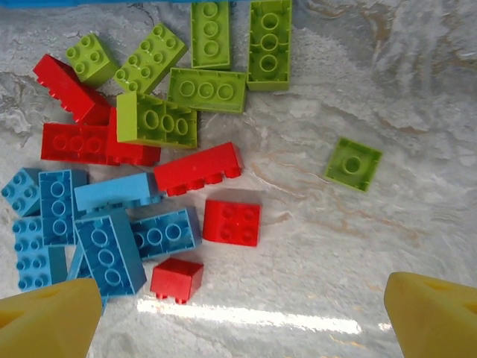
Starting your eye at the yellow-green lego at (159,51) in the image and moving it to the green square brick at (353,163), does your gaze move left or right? right
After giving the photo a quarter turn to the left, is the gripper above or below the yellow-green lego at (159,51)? above
